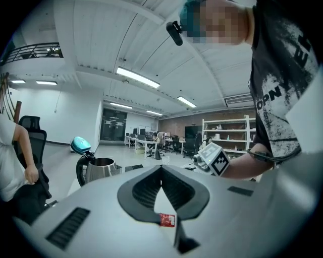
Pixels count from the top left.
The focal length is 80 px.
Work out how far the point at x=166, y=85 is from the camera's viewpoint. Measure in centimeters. About 255.2 cm.
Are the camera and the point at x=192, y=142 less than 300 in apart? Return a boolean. True
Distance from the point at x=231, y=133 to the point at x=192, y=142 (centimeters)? About 197.1 cm.
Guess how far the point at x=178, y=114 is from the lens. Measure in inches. About 201.1 in.
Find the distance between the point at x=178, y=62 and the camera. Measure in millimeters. About 1522 mm.
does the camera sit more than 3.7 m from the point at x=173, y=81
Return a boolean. False
